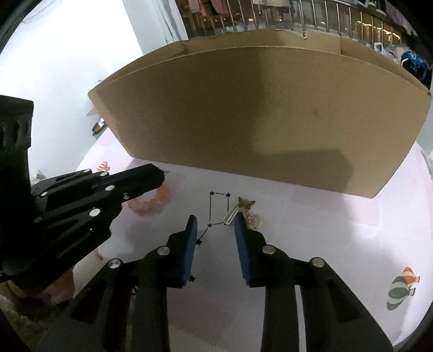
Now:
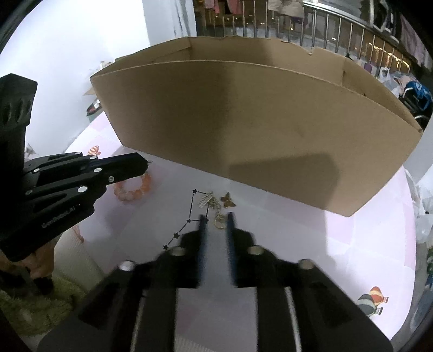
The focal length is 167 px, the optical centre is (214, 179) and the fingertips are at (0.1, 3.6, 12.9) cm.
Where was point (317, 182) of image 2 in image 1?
[339, 166]
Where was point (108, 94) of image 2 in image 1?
[108, 105]
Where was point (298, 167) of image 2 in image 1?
[318, 153]
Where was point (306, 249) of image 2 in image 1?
[337, 237]
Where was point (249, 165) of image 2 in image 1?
[268, 158]
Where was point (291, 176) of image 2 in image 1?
[311, 164]
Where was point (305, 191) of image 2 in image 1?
[328, 177]
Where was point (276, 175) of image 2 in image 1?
[297, 164]
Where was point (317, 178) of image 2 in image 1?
[339, 162]
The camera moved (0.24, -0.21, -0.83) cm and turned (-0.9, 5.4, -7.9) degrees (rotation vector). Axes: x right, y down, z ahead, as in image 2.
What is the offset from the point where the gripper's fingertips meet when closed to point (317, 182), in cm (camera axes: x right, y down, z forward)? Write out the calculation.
Match in image 1: (339, 166)
Lens distortion: too large to triangulate
Estimated depth ≈ 11.4 cm
Right of the camera ≈ 8.2 cm
Down from the camera ≈ 0.2 cm
From the fingertips = (right, down, depth) - fingertips = (8.2, 0.2, 11.4) - (0.1, 3.6, 12.9) = (8.1, -3.4, -1.5) cm
Would the fingertips close on that exact spot? no
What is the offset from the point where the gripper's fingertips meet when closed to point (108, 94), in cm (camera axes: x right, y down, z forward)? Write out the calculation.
Match in image 1: (108, 105)
Lens distortion: too large to triangulate
Estimated depth ≈ 13.2 cm
Right of the camera ≈ -11.2 cm
Down from the camera ≈ -9.0 cm
From the fingertips = (right, down, depth) - fingertips = (-11.2, -9.0, 13.2) - (0.1, 3.6, 12.9) = (-11.3, -12.6, 0.3) cm
Would the fingertips close on that exact spot? no
